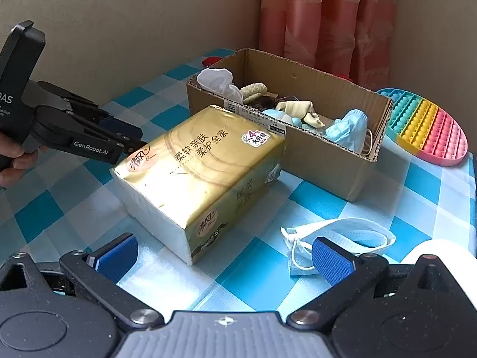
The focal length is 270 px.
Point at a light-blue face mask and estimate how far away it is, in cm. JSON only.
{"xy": [348, 132], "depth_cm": 27.1}
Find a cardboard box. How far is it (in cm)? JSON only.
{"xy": [342, 171], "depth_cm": 24.9}
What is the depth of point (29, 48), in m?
0.144
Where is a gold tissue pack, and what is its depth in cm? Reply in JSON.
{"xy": [187, 184], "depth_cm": 20.6}
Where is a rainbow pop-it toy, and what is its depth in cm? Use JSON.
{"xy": [419, 126], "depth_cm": 35.6}
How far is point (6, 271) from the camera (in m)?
0.065
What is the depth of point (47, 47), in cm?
28.5
